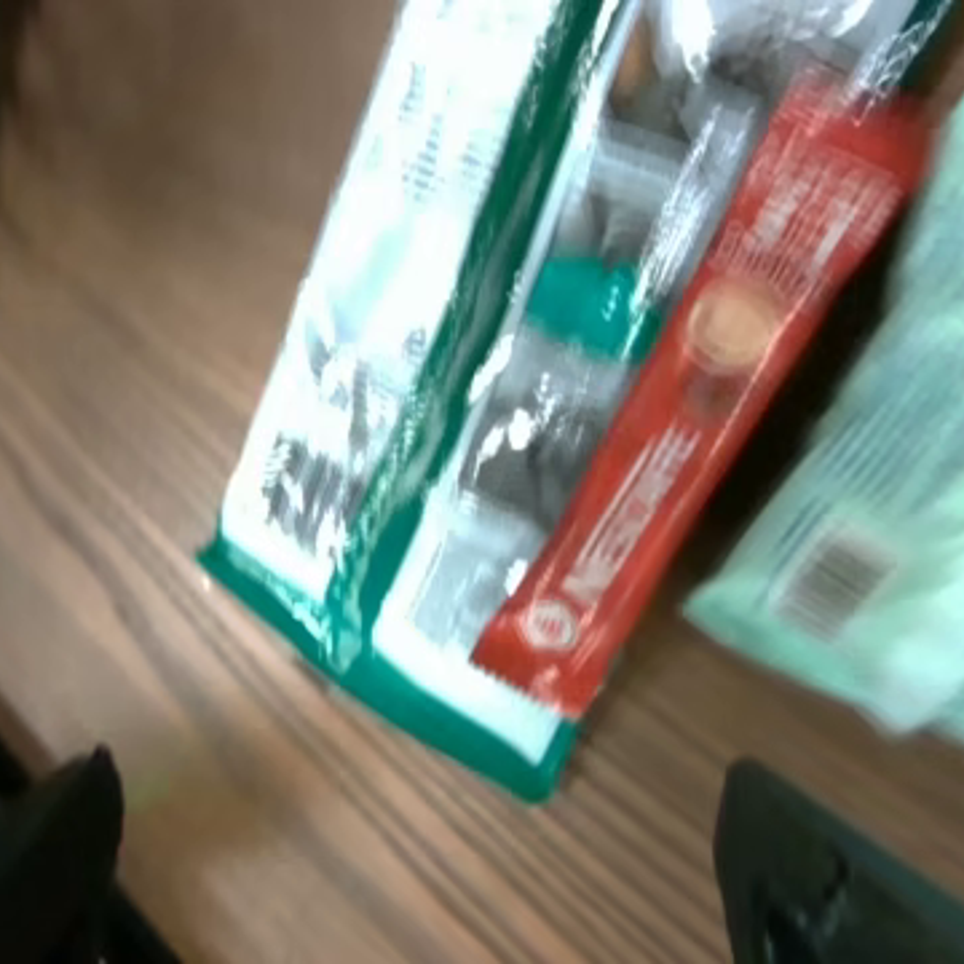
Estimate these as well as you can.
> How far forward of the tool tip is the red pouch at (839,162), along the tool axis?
Close to 4.5 inches.
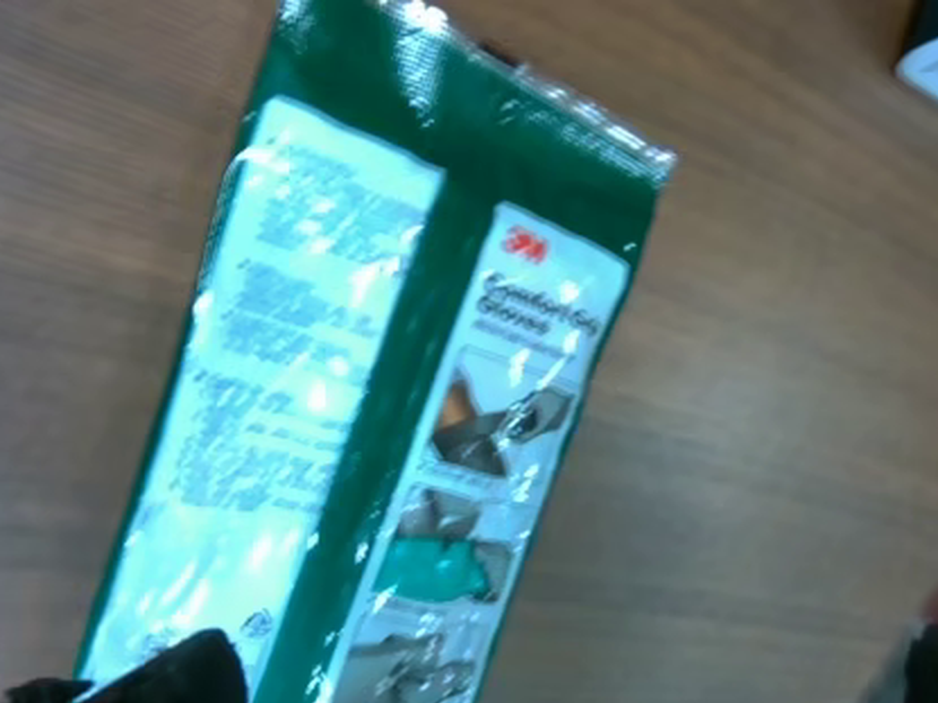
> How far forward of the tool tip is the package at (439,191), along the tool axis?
Close to 6.2 inches.
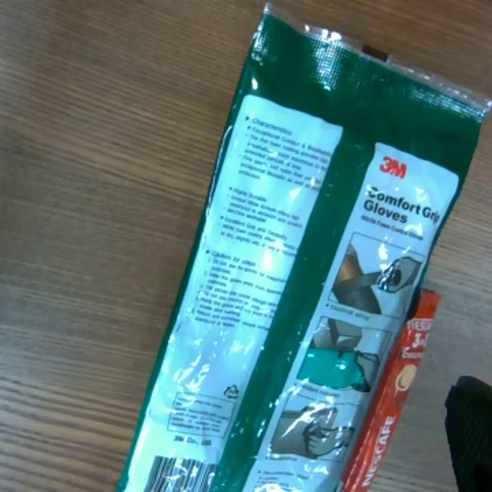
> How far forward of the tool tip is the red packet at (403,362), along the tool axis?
Close to 5.0 inches.
